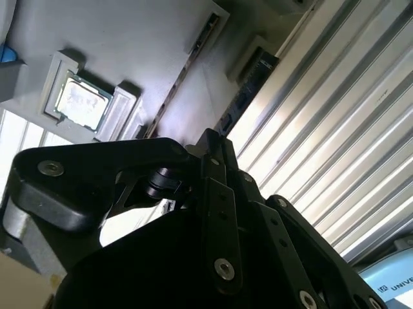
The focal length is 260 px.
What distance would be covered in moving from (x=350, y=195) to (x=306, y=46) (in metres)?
0.155

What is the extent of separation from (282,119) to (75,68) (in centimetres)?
16.9

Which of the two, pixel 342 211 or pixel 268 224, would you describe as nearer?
pixel 268 224

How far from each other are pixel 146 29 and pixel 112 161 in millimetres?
131

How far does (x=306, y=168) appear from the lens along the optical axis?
242 mm

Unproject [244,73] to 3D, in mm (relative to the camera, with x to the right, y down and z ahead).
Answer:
(28, -59, 184)

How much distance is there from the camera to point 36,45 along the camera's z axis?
0.612 ft

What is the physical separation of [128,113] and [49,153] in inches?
5.12

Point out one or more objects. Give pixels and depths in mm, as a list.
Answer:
- dark strip (248,90): 142 mm

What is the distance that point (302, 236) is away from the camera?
9.6 cm

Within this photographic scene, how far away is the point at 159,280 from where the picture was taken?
6.2 centimetres

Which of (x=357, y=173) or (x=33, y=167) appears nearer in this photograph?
(x=33, y=167)

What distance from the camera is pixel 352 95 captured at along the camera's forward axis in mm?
209

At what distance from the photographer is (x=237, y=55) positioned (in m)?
0.187

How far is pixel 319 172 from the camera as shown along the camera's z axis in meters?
0.244

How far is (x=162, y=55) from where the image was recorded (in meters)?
0.189

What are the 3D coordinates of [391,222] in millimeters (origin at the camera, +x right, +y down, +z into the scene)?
(199, 74, 271)

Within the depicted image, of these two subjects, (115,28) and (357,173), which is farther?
(357,173)
